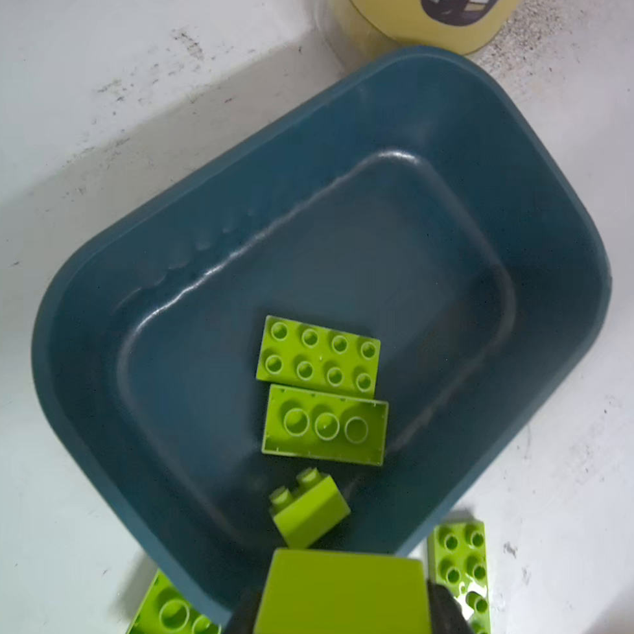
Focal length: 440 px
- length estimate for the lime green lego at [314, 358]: 6.2 centimeters
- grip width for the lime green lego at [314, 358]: 3.0 centimeters
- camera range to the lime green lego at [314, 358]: 22.8 centimeters
